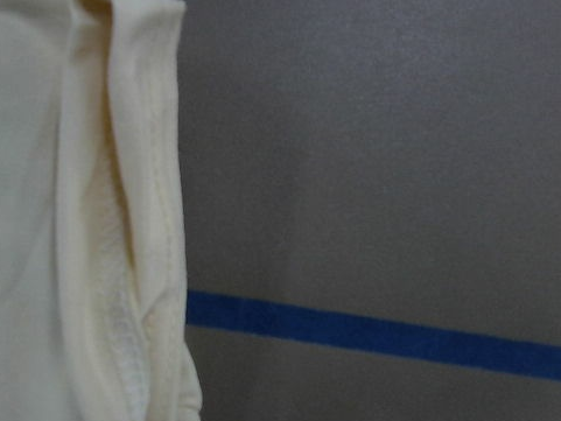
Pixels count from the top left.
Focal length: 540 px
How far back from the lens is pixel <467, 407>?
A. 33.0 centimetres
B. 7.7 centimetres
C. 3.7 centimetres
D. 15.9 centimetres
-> D
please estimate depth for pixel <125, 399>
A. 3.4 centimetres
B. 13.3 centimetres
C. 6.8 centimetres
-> B
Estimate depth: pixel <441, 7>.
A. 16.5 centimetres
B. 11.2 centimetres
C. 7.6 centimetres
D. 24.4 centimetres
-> A
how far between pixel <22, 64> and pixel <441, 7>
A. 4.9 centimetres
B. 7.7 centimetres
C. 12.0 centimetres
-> C
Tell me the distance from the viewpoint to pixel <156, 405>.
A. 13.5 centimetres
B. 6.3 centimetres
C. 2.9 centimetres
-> A
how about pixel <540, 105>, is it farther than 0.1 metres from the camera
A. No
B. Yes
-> B
